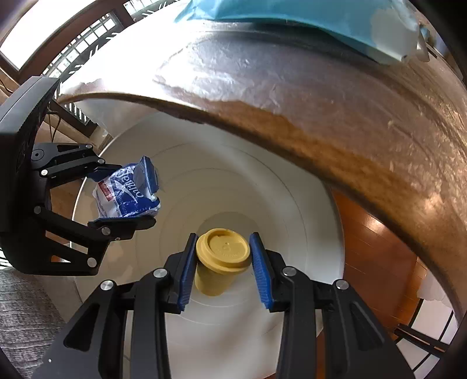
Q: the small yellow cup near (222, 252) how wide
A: around 3.0 cm
